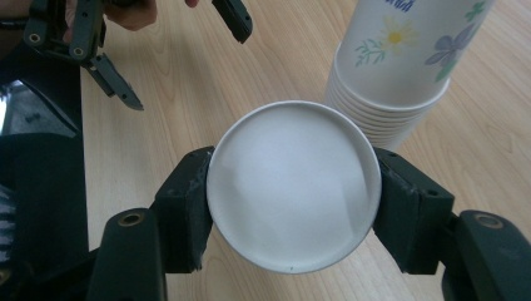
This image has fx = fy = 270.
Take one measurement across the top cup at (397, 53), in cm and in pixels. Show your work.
True span ≈ 6.6 cm
Endpoints: (337, 53), (462, 53)
Span in the image = 462 - 337 = 125 px
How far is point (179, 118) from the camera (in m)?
0.288
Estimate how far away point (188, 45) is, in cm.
33.7
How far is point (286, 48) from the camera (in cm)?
32.4
